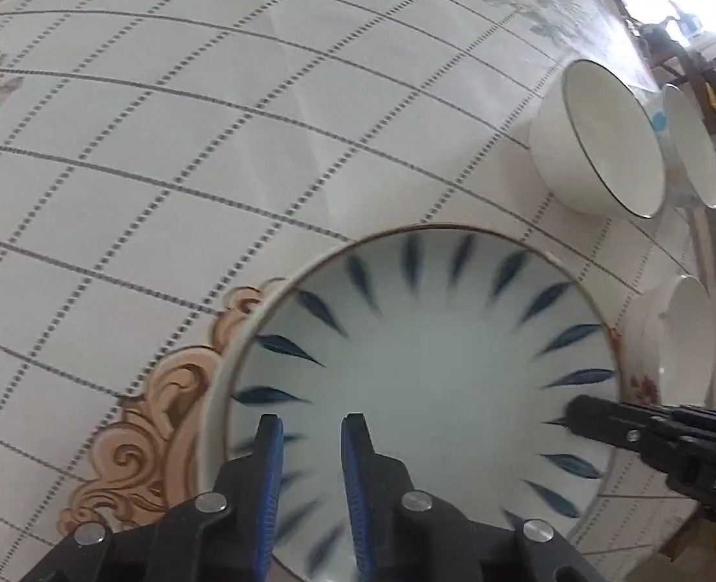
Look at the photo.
Judging by depth only, is the spot at pixel column 88, row 304 nearer to the viewer than the spot at pixel column 622, row 331?
=> yes
What depth would a depth sensor at the camera report for the spot at pixel column 172, row 153? (Unit: centimeters) Leave out the unit.
=> 19.1
what depth is the spot at pixel column 34, row 521 at
(Unit: centimeters) Leave out the unit.
=> 14.9
What's the as-the-crow-flies distance from the spot at pixel column 88, row 304 to the spot at pixel column 33, row 280? (Unit: centimeters) Leave out the unit.
=> 3.9
